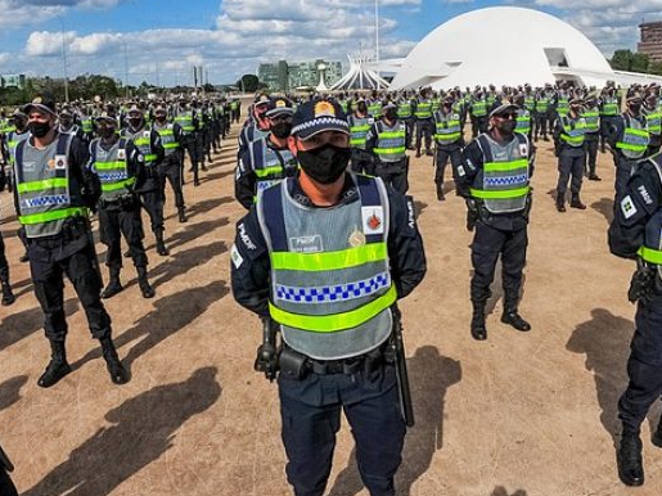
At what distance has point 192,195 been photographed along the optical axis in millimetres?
14707

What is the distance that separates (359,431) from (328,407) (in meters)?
0.23

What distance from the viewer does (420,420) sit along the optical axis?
4.56 m

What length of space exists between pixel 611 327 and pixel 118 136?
21.1ft

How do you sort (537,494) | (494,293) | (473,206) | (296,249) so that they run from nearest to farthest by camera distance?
(296,249), (537,494), (473,206), (494,293)

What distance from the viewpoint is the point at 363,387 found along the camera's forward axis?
3002 mm

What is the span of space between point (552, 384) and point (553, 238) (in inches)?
199

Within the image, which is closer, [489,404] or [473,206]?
[489,404]

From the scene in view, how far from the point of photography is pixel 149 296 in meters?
7.50

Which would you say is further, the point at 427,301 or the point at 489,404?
the point at 427,301

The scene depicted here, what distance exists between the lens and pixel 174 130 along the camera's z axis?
1272cm

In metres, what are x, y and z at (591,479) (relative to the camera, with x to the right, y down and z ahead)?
(1.65, 1.47, 3.87)

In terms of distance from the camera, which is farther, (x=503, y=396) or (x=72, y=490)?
(x=503, y=396)

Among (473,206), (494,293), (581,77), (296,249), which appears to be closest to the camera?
(296,249)

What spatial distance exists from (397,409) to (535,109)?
2257cm

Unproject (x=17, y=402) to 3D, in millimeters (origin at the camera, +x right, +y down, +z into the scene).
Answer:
(-2641, 1300, 5111)

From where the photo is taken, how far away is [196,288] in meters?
7.77

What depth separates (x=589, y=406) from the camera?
4716 mm

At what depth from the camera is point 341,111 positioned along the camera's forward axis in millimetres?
2886

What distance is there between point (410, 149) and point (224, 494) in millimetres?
19944

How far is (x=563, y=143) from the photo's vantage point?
11.7 m

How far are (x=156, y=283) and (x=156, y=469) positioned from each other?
13.9ft

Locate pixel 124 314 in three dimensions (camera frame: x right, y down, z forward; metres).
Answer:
(-2.40, 0.76, 7.02)
